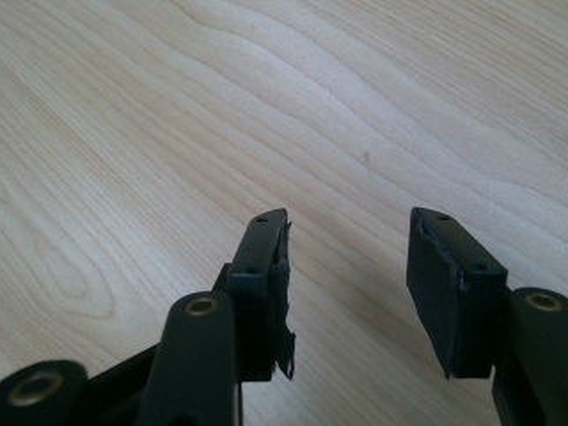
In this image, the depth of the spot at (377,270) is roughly 13 centimeters.
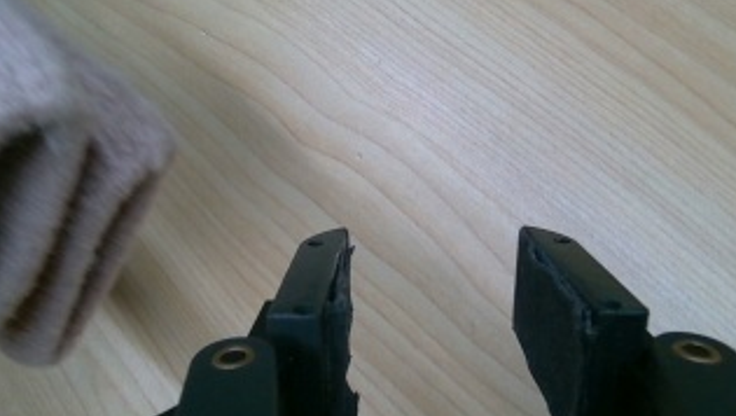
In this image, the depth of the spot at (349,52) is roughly 21 centimeters.
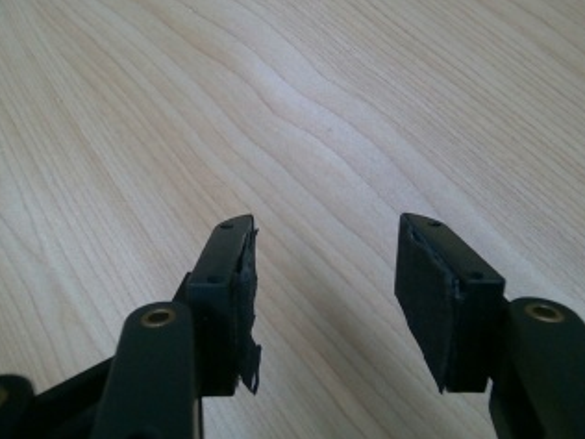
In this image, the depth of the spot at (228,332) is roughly 7 centimeters.
